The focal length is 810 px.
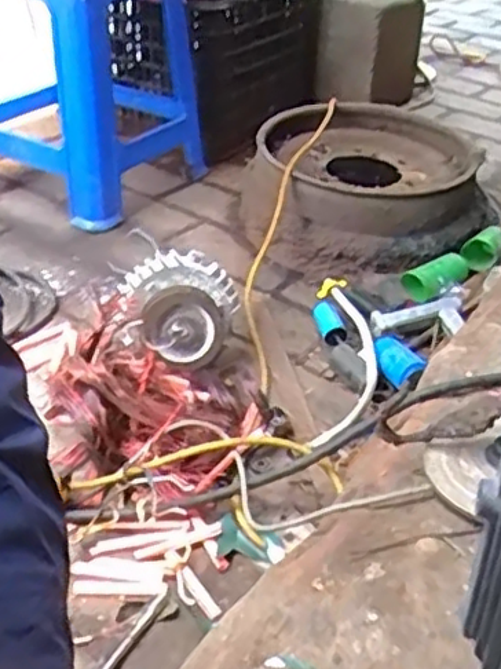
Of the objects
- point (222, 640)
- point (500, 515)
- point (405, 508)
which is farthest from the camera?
point (405, 508)

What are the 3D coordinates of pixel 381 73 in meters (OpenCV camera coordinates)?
(0.382, -0.758, 2.319)

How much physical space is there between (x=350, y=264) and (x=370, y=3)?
1.15 meters

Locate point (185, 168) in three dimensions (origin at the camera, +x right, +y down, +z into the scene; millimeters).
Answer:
(-148, -377, 1824)

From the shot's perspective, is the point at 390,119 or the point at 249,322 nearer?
the point at 249,322

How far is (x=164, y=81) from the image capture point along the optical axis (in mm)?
1845

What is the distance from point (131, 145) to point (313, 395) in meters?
1.03

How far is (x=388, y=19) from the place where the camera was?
8.112 ft

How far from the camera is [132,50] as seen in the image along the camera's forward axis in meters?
1.91

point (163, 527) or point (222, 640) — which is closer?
point (222, 640)

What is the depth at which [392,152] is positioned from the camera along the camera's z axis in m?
1.66

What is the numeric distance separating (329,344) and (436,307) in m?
0.19

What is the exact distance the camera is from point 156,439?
946 millimetres

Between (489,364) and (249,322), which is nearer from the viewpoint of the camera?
(489,364)

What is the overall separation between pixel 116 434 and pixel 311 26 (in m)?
1.70

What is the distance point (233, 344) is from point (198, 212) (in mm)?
540

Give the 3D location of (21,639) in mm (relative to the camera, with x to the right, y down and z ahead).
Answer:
(-88, 117, 314)

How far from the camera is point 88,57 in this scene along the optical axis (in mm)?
1387

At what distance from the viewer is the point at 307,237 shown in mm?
1416

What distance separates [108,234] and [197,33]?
2.216ft

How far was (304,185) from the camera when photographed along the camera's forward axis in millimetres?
1414

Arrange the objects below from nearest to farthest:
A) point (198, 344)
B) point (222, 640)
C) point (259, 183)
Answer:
1. point (222, 640)
2. point (198, 344)
3. point (259, 183)

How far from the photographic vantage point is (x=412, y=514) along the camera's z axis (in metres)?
0.75
